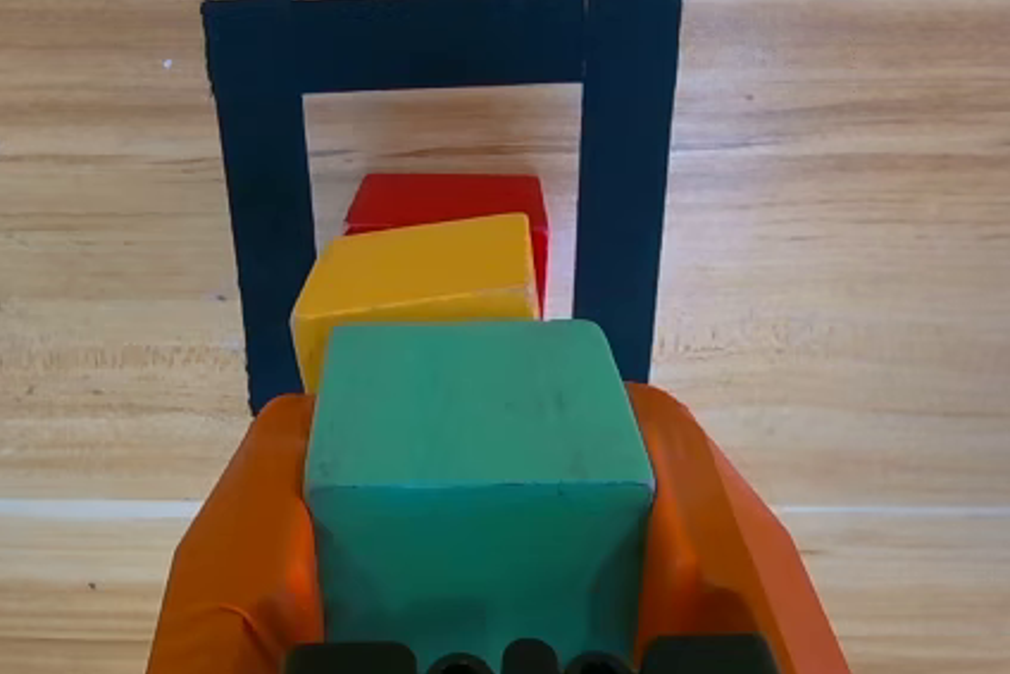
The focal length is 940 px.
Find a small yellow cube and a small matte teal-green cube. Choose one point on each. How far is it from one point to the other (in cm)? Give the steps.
Small yellow cube: pixel (415, 286), depth ≈ 14.8 cm
Small matte teal-green cube: pixel (475, 484), depth ≈ 11.0 cm
Gap in the image plane ≈ 2.7 cm
Depth gap = 14.8 − 11.0 = 3.8 cm
Straight-line distance = √(gap in the image plane² + depth gap²) = √(2.7² + 3.8²) = 4.7 cm
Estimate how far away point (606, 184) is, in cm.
21.4
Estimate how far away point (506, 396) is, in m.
0.122
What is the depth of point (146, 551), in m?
0.270
